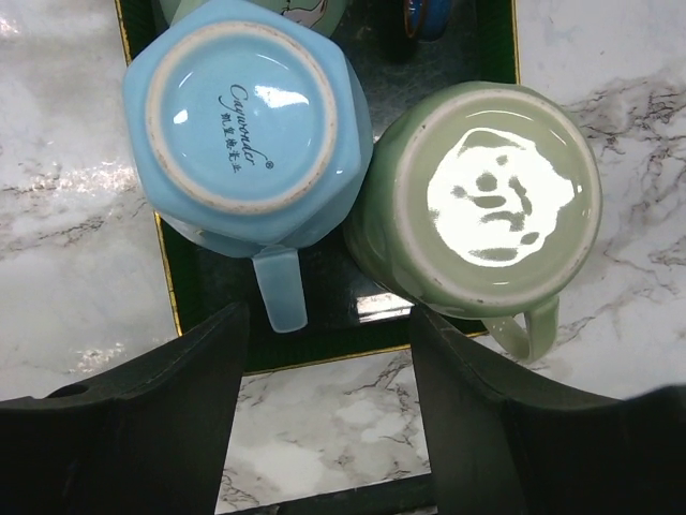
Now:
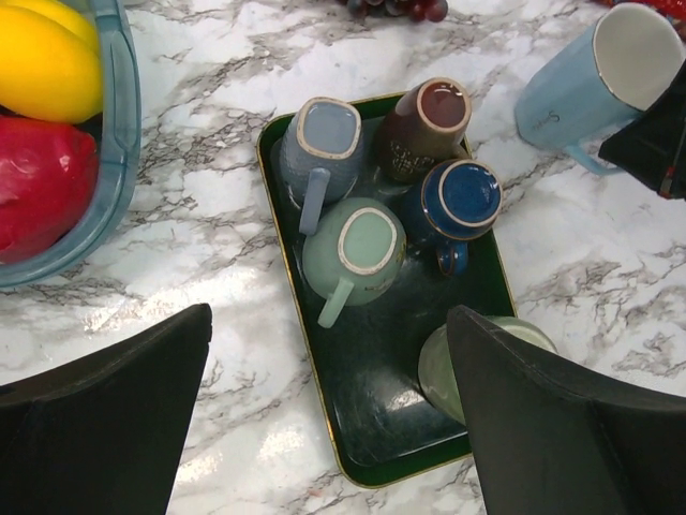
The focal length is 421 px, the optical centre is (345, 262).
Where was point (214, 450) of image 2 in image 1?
out of view
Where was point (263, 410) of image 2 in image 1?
[71, 230]
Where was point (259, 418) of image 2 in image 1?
[65, 243]
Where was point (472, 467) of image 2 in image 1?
[404, 369]
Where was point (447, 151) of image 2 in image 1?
out of view
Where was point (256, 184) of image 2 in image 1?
out of view
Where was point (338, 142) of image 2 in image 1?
out of view
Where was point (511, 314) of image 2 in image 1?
hidden
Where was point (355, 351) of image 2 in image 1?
hidden
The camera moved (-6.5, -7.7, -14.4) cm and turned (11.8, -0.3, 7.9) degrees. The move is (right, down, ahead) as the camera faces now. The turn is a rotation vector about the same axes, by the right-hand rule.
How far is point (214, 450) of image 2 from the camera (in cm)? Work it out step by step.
Match in image 1: out of view, so can't triangulate
Estimated depth ≈ 34.0 cm
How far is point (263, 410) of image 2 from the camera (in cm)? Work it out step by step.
Match in image 1: (71, 230)
Lens distortion: small
Corrected for the turn = (71, 230) rotated by (-11.8, 0.3, -7.9) degrees = (74, 355)
Shift in x = 74 − 263 = -189 px
Pixels from centre = 74 − 345 = -271 px
Depth = (focal length × move right − pixels from centre × move ahead) ÷ shift = (421 × (-6.5) − (-271) × (-14.4)) ÷ (-189) = (-2736.5 − 3902.4) ÷ (-189) = -6638.9 ÷ (-189) = 35.1 cm
